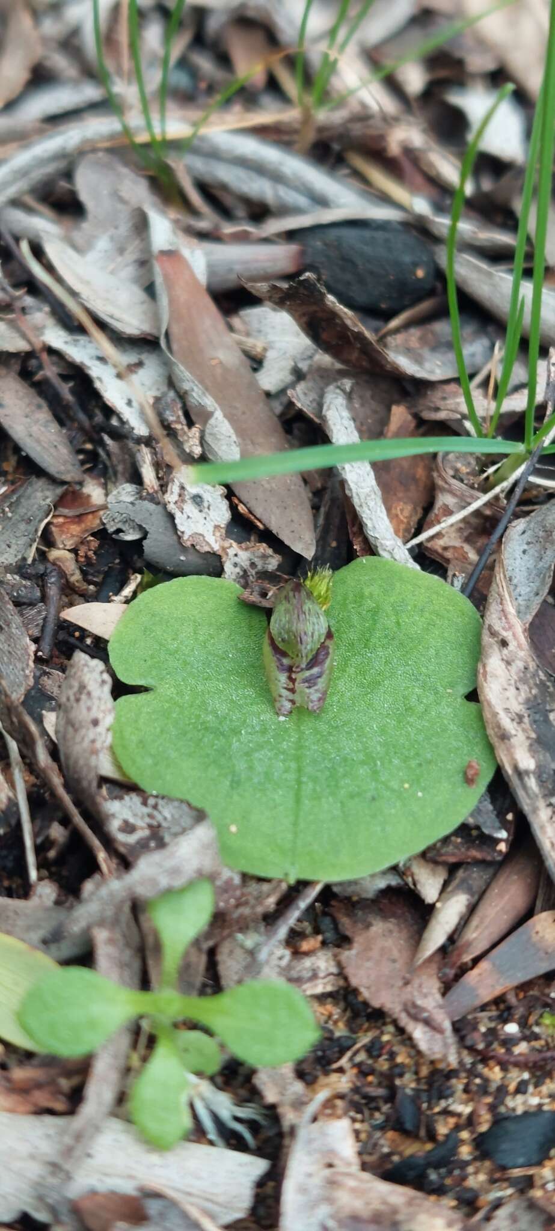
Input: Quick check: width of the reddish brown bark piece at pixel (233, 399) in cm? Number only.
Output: 0.7
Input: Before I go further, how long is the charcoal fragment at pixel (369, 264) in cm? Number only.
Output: 1.5
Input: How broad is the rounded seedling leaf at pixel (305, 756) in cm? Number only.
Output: 2.9
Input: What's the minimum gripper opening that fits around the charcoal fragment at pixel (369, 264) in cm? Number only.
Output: 0.9
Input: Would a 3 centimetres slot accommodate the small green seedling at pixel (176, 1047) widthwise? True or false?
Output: true
